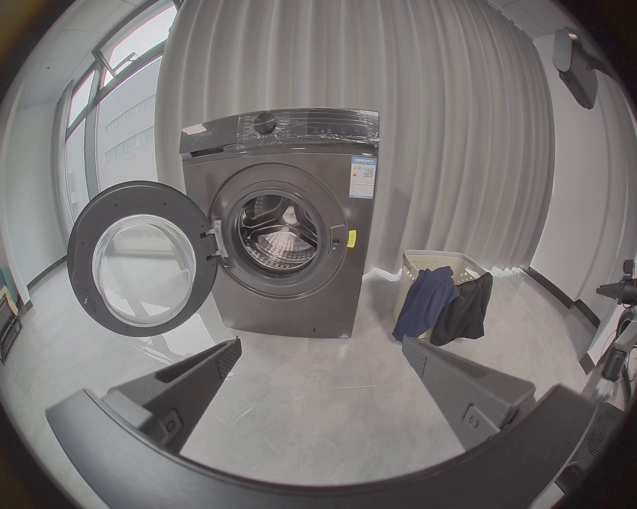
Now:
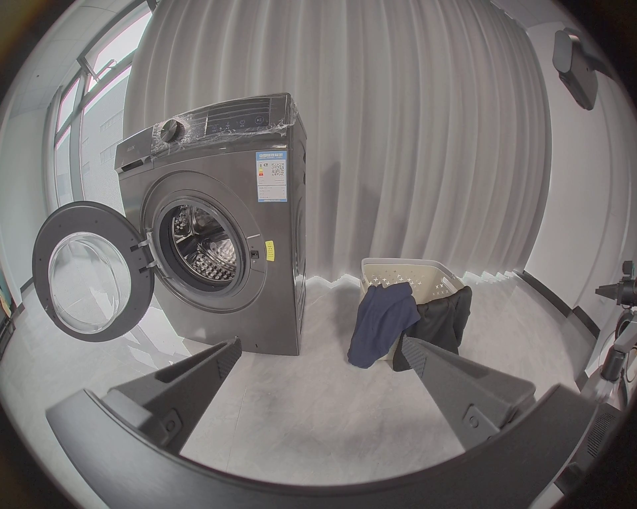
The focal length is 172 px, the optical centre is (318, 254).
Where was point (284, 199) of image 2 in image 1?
[370, 196]
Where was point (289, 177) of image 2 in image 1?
[376, 180]
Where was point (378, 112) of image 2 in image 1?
[410, 122]
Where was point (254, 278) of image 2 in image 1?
[331, 263]
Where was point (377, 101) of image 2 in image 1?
[410, 113]
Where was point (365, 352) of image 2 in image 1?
[417, 325]
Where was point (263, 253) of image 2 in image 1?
[344, 240]
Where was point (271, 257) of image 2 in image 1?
[351, 245]
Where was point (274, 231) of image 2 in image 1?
[358, 222]
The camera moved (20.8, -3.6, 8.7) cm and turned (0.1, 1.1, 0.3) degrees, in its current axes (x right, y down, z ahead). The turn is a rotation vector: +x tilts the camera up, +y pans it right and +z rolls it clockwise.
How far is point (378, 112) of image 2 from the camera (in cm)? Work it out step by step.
Match in image 1: (410, 122)
Lens distortion: too large to triangulate
Depth by eye: about 69.0 cm
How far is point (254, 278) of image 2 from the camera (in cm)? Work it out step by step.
Match in image 1: (331, 263)
Lens distortion: small
Corrected for the turn = (331, 263) rotated by (-0.1, -1.1, -0.3) degrees = (328, 263)
Disparity in x = 328 - 254 = 74 px
Pixels from centre = 328 - 318 = 10 px
Depth = (focal length * move right - pixels from centre * move ahead) / disparity = (172 * 20.8 - 10 * 8.7) / 74 = (3577.6 - 87) / 74 = 3490.6 / 74 = 47.2 cm
